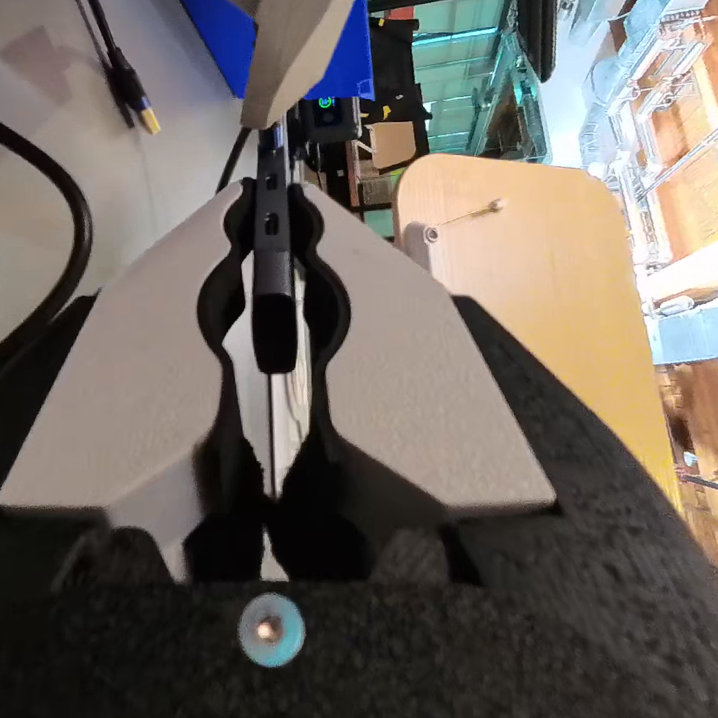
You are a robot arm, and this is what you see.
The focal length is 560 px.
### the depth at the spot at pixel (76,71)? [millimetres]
The spot at pixel (76,71) sits about 165 millimetres away.

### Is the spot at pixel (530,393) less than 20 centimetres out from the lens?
yes

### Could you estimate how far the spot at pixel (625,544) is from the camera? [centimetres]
I'd estimate 7.0 centimetres.

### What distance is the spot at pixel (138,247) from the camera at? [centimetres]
It's 21.5 centimetres away.

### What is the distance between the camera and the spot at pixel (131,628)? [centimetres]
Roughly 5.3 centimetres from the viewpoint.

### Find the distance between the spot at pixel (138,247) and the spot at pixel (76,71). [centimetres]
Estimated: 7.3 centimetres.

